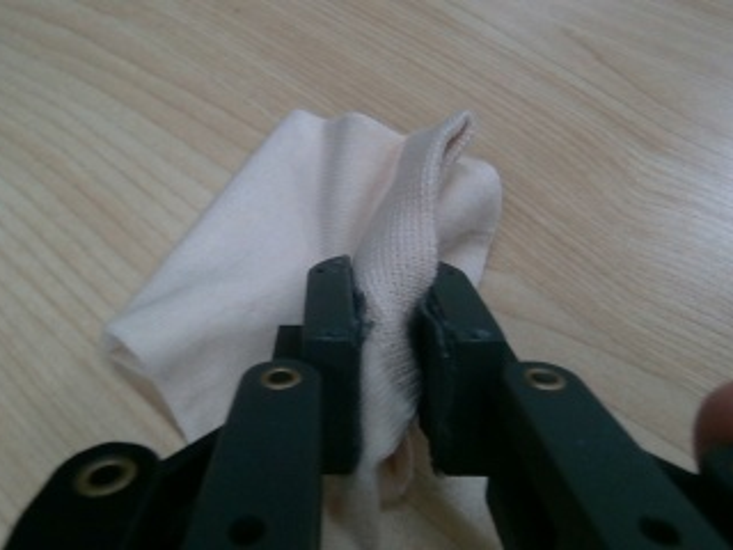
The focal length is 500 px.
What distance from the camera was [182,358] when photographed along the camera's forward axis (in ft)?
0.289

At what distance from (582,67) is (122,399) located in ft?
0.532

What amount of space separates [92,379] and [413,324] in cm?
7.3

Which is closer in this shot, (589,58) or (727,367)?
(727,367)

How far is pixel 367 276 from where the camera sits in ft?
0.289

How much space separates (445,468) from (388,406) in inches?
0.50

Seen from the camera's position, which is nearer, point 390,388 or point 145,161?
point 390,388

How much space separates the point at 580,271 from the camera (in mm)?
123

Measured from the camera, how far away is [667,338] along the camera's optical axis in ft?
0.376

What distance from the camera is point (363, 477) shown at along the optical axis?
79 mm

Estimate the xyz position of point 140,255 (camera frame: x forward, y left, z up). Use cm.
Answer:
(12.3, 5.7, 0.5)

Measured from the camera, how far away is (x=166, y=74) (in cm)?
15.7

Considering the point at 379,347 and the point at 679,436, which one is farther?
the point at 679,436

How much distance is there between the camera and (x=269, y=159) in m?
0.116

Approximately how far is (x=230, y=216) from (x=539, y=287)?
0.074 metres

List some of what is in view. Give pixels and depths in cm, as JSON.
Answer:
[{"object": "pale pink sock", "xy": [317, 216], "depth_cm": 10.7}]

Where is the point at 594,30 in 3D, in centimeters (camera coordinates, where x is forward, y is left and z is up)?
(17.0, -7.6, 8.2)

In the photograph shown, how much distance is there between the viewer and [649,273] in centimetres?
12.3
